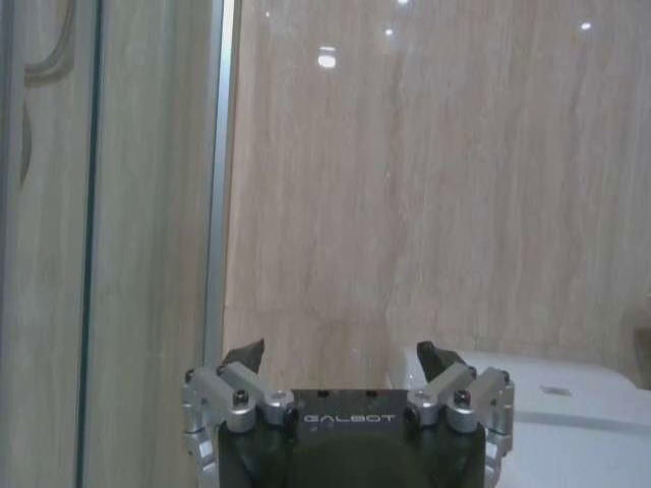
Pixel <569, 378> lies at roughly 54.3 cm from the camera.
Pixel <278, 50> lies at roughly 72.5 cm from the camera.
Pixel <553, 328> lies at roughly 74.7 cm from the camera.
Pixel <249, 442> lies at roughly 12.4 cm from the camera.
